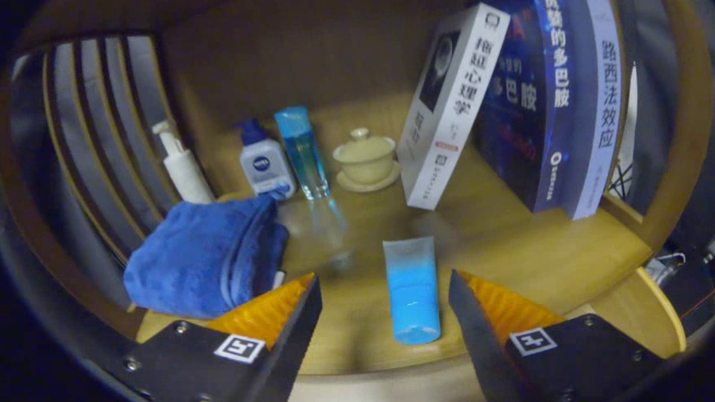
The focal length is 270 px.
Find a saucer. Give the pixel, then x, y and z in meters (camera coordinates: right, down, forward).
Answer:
(375, 187), at (0.022, -0.020, 0.333)

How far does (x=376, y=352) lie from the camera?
162 mm

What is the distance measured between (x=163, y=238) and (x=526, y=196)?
395 mm

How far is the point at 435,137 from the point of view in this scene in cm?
24.0

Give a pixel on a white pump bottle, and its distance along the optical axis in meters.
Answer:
(182, 165), 0.302 meters

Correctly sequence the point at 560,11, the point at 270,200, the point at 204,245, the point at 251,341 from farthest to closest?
the point at 270,200, the point at 204,245, the point at 560,11, the point at 251,341

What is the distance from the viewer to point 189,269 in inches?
7.48

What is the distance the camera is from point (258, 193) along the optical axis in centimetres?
36.5

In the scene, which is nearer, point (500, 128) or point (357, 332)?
point (357, 332)

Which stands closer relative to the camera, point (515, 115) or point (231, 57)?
point (515, 115)

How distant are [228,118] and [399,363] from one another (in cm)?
41.4

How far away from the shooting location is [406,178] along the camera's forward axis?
1.031 feet

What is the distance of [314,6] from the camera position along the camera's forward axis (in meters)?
0.280

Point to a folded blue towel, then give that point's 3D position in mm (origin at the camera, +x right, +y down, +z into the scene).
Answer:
(208, 255), at (-129, 56, 204)

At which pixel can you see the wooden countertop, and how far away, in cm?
(535, 256), 19.3 cm

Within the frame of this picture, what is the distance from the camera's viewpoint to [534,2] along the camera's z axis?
118mm

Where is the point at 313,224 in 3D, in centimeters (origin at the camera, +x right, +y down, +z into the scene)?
(-5.2, 3.2, 31.7)

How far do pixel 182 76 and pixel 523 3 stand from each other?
1.509ft

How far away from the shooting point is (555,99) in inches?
6.45

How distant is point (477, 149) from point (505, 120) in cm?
12.4

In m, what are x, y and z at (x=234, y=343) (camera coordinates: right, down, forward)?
(-0.042, 0.055, 0.071)

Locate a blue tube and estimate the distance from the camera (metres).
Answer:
(412, 289), 0.173 metres

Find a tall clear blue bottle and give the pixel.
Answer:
(302,150)
